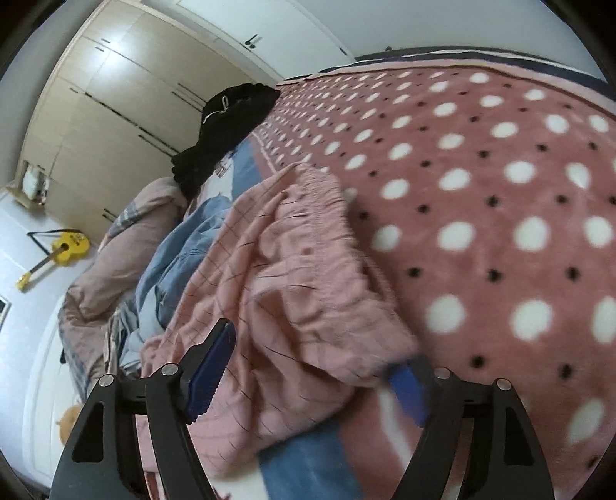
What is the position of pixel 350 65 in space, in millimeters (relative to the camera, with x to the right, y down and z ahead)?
(113, -457, 405)

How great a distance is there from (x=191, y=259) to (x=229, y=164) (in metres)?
0.530

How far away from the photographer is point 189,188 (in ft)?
3.075

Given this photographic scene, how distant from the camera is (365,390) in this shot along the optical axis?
10.5cm

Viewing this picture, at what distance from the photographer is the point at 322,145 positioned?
26.5cm

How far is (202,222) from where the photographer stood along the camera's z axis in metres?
0.384

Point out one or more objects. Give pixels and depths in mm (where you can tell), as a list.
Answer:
- yellow toy guitar (66,246)
- dotted blanket (481,192): 101 mm
- pants (293,277): 119 mm

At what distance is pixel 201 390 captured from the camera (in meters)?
0.068

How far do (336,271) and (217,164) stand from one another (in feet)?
3.060

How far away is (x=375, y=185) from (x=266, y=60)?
99.59 inches

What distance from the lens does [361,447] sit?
0.090 m

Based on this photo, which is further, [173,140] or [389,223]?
[173,140]

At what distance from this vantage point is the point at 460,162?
0.388 feet

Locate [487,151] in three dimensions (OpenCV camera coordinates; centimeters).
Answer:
(11.7, -7.0, 10.4)

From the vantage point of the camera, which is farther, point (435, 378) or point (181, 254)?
point (181, 254)

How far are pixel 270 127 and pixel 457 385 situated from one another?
655 millimetres

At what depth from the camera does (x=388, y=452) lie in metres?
0.080

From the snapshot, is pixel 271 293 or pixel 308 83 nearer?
pixel 271 293
